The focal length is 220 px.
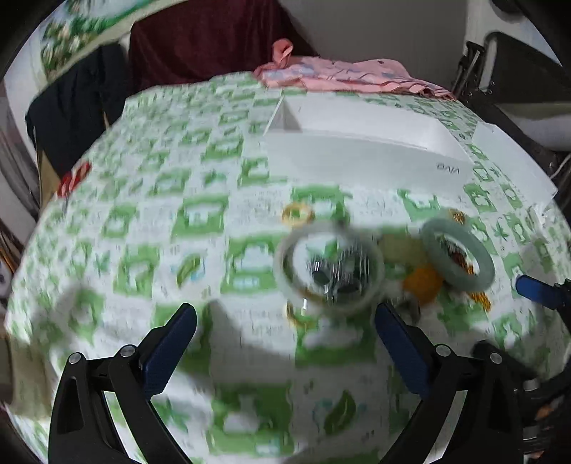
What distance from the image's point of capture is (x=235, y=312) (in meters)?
0.12

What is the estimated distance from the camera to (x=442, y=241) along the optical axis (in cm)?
14.2

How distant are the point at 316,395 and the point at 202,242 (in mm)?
122

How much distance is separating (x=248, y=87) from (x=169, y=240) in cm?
36.9

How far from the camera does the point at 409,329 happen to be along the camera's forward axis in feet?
0.26

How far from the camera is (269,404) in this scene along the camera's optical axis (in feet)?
0.29

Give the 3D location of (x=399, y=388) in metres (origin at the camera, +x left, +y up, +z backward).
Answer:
(-0.060, -0.078, -0.087)

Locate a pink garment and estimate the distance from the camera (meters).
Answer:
(339,77), 0.351 meters

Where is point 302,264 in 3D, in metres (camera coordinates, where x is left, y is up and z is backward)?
(-0.010, -0.013, -0.137)

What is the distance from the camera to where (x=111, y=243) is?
5.96 inches

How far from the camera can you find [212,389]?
0.09m

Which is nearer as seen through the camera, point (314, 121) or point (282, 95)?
point (314, 121)

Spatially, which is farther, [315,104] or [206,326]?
[315,104]

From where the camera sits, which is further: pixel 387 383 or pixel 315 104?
pixel 315 104

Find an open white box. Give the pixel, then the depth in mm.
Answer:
(360, 139), 144 mm

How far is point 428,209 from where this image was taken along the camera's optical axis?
0.16 metres

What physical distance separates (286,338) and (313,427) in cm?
5.2

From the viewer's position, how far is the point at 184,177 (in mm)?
193

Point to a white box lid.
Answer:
[514, 161]

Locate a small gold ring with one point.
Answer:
(298,214)

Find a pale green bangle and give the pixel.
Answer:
[286, 271]

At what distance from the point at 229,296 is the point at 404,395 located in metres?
0.12
